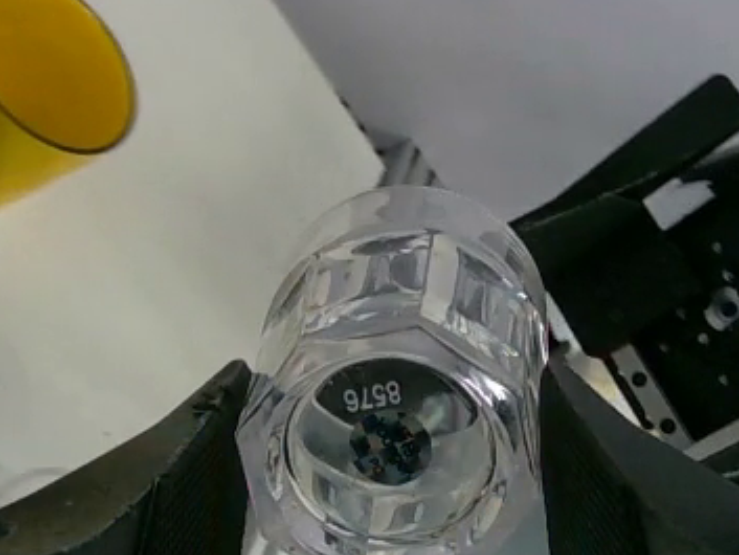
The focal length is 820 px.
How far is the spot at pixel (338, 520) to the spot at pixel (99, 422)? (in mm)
About 316 mm.
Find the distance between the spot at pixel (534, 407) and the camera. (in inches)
I'd estimate 5.1 in.
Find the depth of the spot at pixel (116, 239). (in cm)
It's 46.8 cm away.
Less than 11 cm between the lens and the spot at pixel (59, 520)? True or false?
True
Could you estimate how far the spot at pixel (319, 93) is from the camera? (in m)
It's roughly 0.721 m from the lens.
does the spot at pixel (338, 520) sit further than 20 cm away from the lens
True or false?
False
